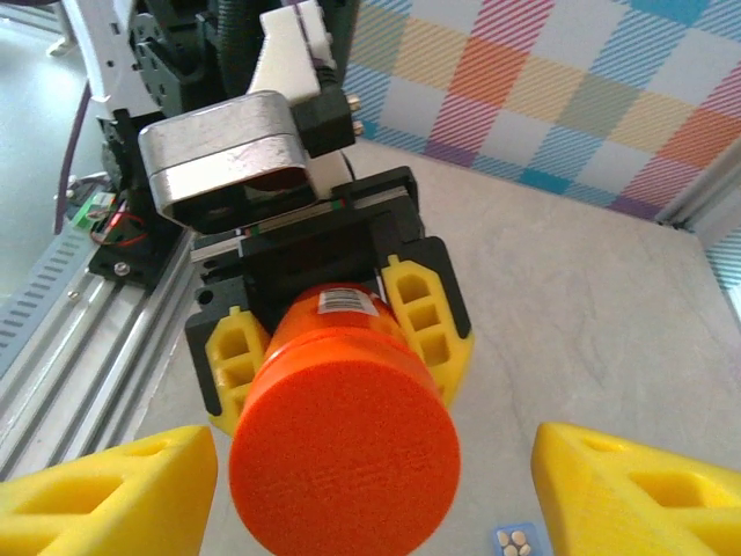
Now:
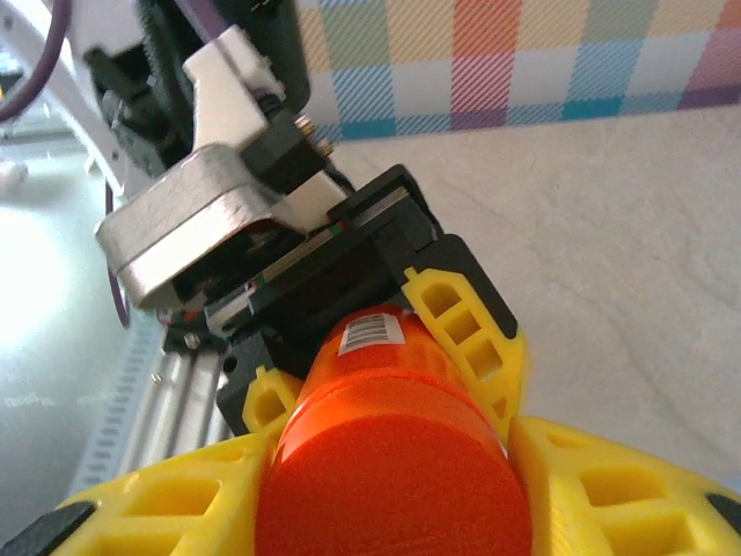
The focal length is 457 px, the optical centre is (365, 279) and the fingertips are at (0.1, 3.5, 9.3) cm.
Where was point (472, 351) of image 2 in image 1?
[426, 340]
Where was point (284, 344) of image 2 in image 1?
[256, 295]
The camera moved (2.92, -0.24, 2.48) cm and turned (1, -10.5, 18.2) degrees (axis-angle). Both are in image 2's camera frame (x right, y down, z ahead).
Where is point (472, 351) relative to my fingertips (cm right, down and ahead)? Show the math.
Same point in image 1: (426, 340)
Lens distortion: small
Corrected for the turn = (426, 340) rotated by (-1, 10.5, -18.2) degrees = (532, 314)
Parallax in x = 532 - 472 = 60 px
Pixels from centre = 532 - 365 = 167 px
Depth = (focal length × move right - pixels from centre × move ahead) / parallax = (457 × 2.92 - 167 × 2.48) / 60 = (1334.44 - 414.16) / 60 = 920.28 / 60 = 15.3 cm
Right of the camera = (x - centre x) × depth / focal length = (472 - 365) × 15.3 / 457 = 3.6 cm
Down from the camera = (y - centre y) × depth / focal length = (351 - 279) × 15.3 / 457 = 2.4 cm
Offset = (right, down, depth) - fingertips = (3.6, 2.4, 15.3) - (0.1, 3.5, 9.3) = (3.5, -1.1, 6.0) cm
Between the fingers? no
